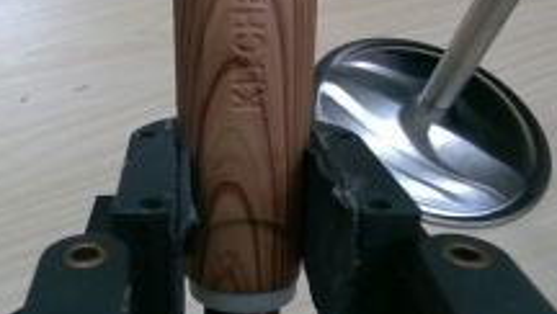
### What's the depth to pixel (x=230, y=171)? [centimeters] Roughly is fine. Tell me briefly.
Around 10 cm.

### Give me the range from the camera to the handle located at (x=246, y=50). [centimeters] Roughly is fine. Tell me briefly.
9 cm or so.

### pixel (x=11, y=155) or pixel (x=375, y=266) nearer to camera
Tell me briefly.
That would be pixel (x=375, y=266).

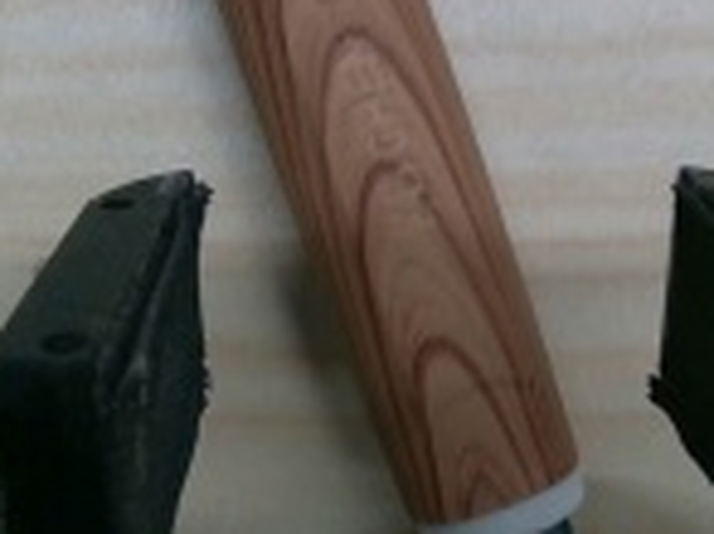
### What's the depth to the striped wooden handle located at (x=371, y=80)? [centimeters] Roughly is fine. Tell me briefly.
Around 13 cm.

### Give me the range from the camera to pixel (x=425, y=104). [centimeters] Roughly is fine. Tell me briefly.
13 cm or so.

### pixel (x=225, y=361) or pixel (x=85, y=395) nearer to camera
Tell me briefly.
That would be pixel (x=85, y=395).

